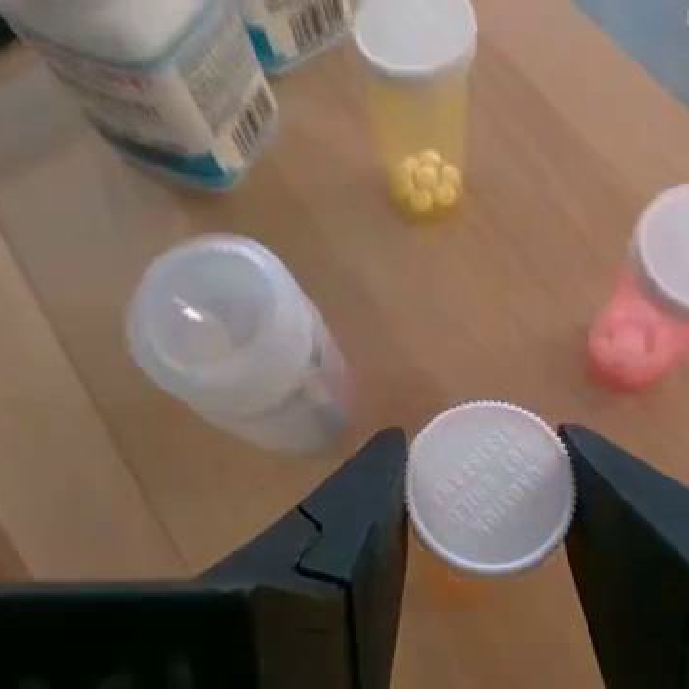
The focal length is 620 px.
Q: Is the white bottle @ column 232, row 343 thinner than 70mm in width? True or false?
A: True.
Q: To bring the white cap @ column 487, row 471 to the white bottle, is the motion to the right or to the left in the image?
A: Left.
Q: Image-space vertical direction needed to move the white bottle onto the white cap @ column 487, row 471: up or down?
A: Down.
